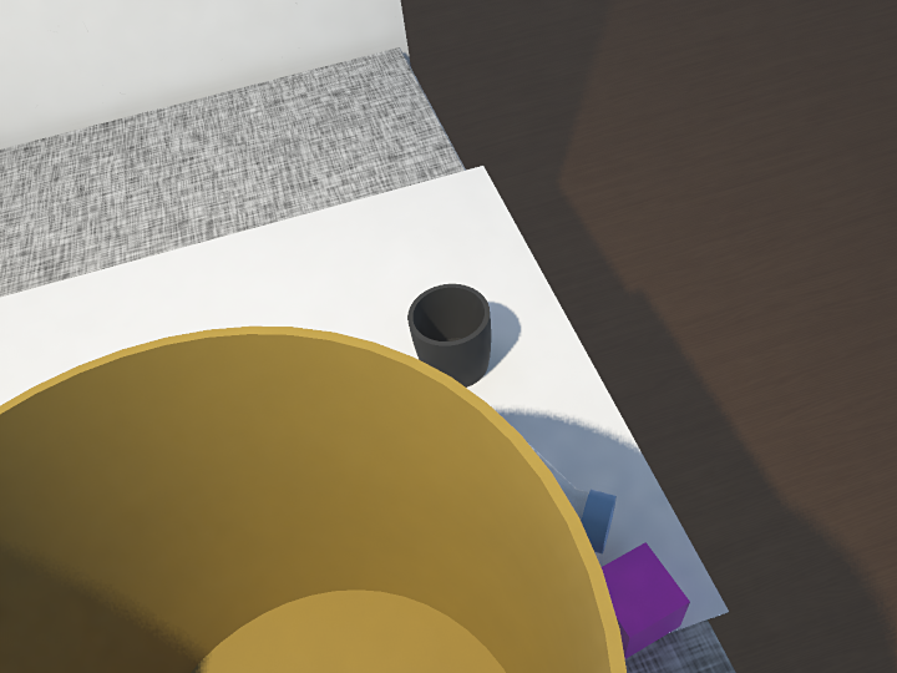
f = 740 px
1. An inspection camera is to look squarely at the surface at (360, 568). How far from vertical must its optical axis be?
80°.
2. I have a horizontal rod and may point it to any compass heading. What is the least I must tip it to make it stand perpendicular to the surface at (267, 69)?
0°.
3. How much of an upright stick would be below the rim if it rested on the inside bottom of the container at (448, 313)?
0.047 m.
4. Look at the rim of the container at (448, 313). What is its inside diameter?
0.045 m.
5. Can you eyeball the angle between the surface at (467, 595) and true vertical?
8°.
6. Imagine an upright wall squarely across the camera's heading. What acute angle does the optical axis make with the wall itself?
40°.
